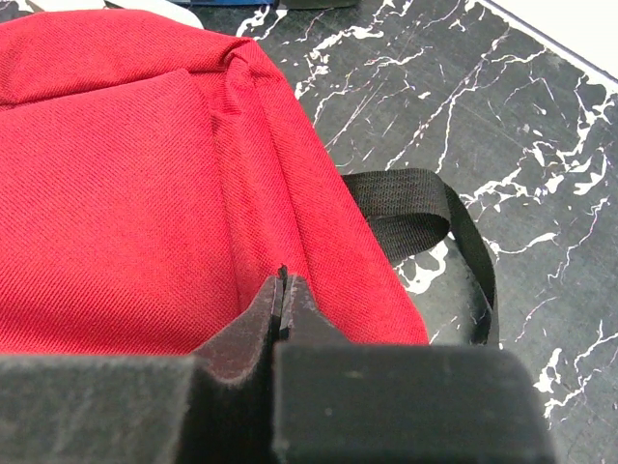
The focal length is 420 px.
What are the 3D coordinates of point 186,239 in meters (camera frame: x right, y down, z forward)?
(-0.046, 0.003, 0.156)

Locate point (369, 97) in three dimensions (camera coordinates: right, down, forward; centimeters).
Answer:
(4.0, -8.8, 27.5)

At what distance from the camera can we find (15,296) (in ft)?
0.455

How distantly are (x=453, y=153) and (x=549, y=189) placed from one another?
0.064 metres

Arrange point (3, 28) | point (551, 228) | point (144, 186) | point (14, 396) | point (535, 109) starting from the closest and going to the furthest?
point (14, 396) < point (144, 186) < point (3, 28) < point (551, 228) < point (535, 109)

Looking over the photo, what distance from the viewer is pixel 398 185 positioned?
19.9 cm

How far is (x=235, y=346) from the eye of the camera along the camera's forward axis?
82mm

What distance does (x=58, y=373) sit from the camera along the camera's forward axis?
32 mm

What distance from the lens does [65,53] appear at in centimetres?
19.6

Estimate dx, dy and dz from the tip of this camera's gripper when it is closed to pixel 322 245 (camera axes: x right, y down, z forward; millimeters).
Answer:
(13, -14, 18)

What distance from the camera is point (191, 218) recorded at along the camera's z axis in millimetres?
159

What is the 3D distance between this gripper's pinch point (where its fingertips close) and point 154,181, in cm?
6.5

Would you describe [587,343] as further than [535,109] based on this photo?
No

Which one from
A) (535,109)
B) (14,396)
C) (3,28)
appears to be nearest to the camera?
(14,396)

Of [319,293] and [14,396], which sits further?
[319,293]

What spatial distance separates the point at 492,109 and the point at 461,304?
0.132 metres

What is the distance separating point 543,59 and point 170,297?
29.2cm

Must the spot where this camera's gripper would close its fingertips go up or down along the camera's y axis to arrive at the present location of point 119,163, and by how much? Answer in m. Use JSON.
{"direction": "up", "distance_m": 0.045}

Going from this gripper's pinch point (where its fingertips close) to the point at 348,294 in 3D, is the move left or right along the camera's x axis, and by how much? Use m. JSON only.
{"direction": "right", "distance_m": 0.023}

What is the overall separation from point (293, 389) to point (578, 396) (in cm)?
25.8

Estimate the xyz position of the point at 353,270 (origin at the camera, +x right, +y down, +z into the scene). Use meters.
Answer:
(0.017, 0.015, 0.161)

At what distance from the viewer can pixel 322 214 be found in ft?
0.565

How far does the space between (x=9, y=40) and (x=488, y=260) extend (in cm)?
26.5

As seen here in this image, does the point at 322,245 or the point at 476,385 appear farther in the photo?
the point at 322,245

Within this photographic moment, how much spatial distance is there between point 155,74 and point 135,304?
11.2cm

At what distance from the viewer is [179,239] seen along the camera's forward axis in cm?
15.5

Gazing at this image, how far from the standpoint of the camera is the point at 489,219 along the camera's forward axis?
0.254 metres
